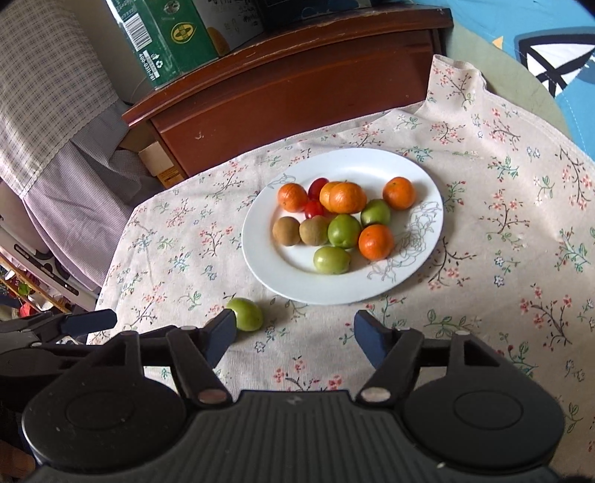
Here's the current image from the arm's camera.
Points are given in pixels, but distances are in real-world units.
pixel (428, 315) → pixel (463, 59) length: 12.8 in
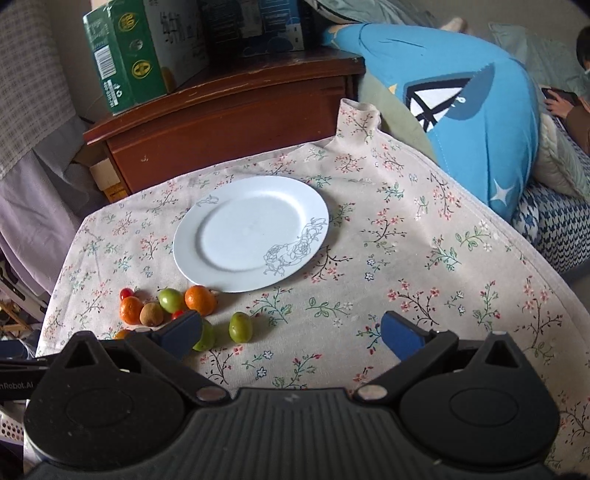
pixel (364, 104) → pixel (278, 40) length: 11.5 in
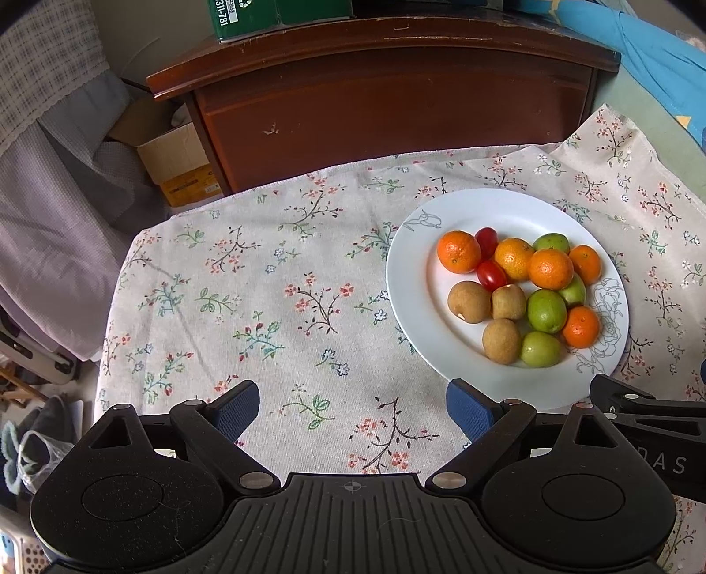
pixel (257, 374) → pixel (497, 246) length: 8.0 in
